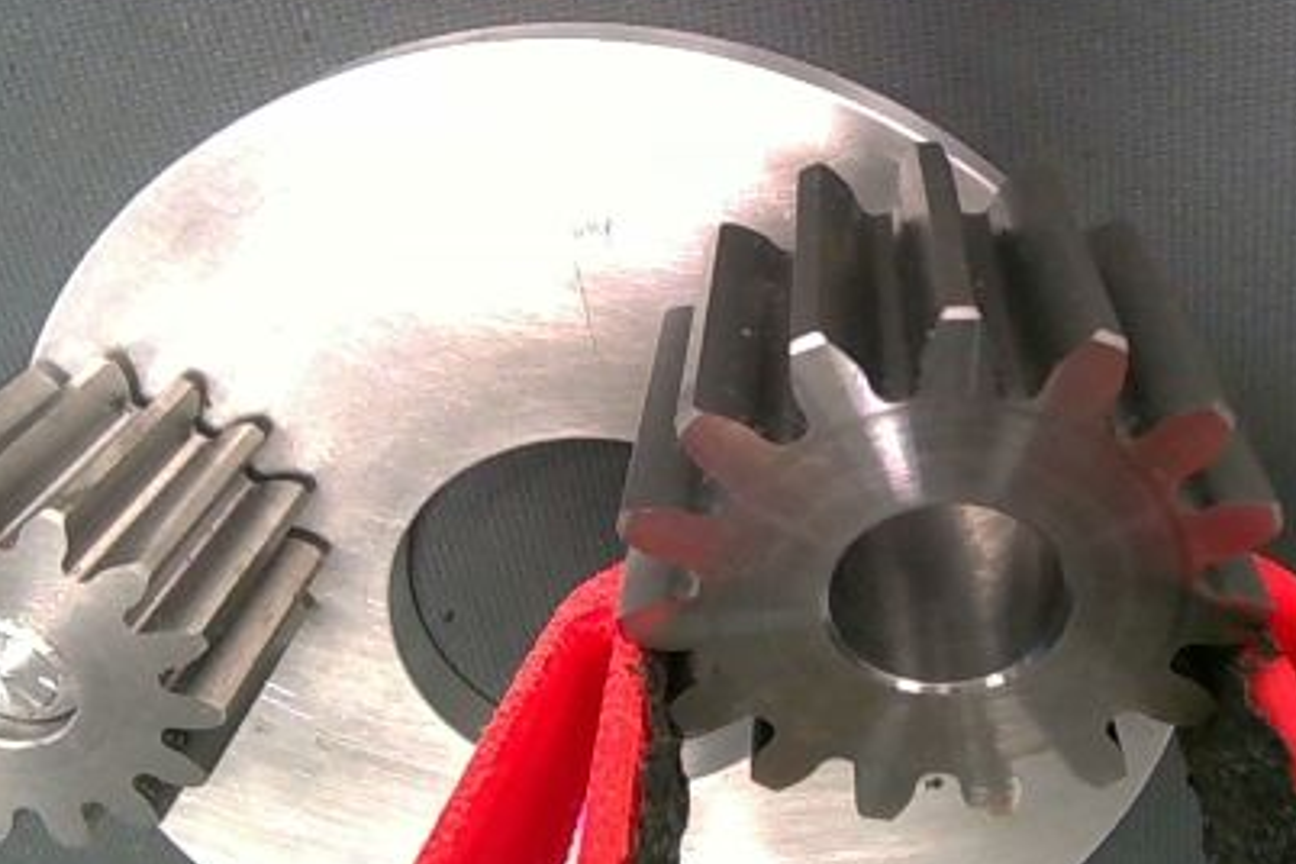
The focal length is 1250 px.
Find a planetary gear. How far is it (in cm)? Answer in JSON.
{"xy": [946, 485], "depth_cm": 7.5}
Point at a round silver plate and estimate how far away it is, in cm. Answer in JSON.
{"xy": [423, 262], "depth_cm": 12.5}
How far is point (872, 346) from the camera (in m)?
0.08
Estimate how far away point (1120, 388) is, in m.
0.07
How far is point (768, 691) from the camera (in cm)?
8.3
